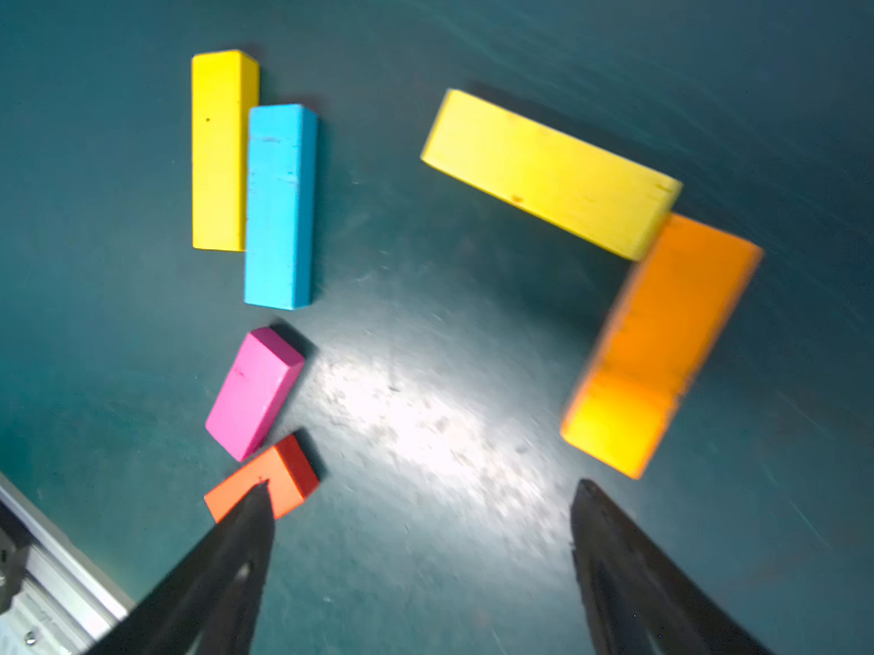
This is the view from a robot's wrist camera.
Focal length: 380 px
(1) Give the horizontal offset in the image from the fingertips to the orange bar at pixel (659, 345). Answer in inches. Format: JSON Use signs: + is right.
Solution: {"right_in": 3.5}
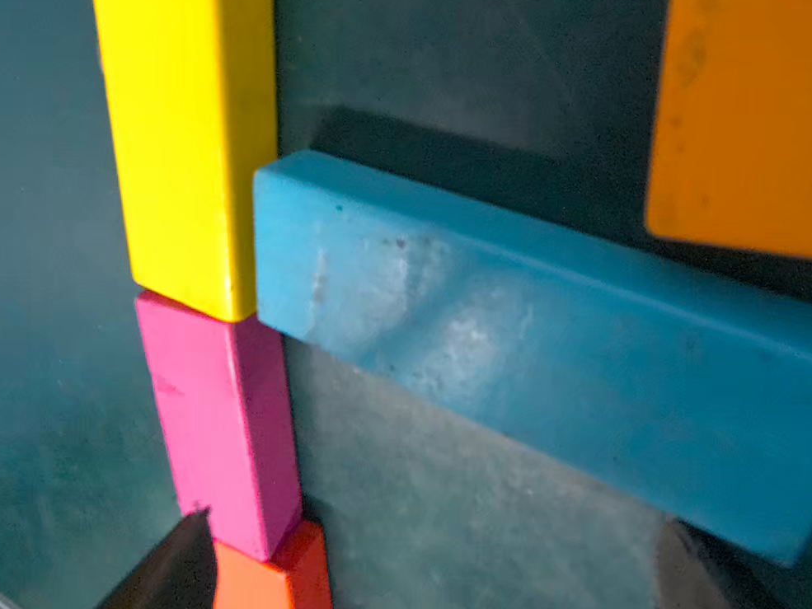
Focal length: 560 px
(2) Give the horizontal offset in the image from the fingertips to the yellow stem at pixel (179, 29). Answer in inches. Format: JSON Positive means right.
Solution: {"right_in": -1.6}
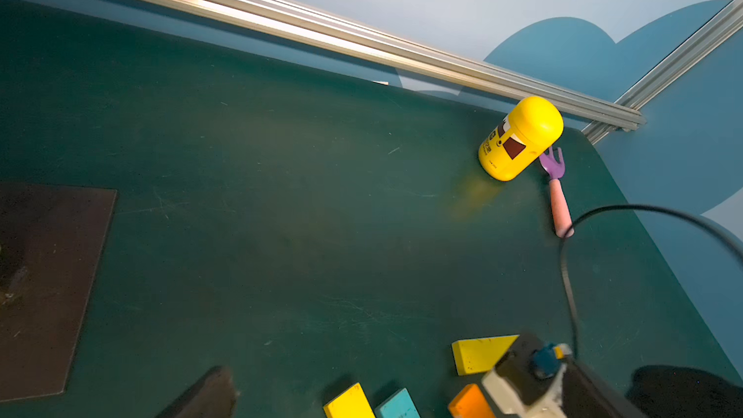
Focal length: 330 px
(3) Give the horizontal offset in the image from the fingertips to the dark base plate at pixel (33, 295). Answer in inches. Format: JSON Count right as positive.
Solution: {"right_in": -9.4}
